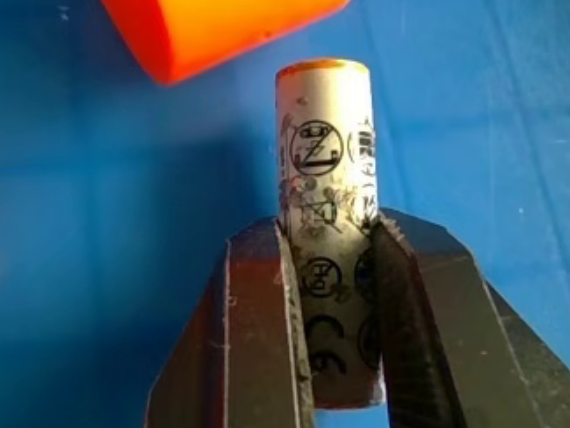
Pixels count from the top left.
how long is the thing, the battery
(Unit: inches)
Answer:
2 inches.
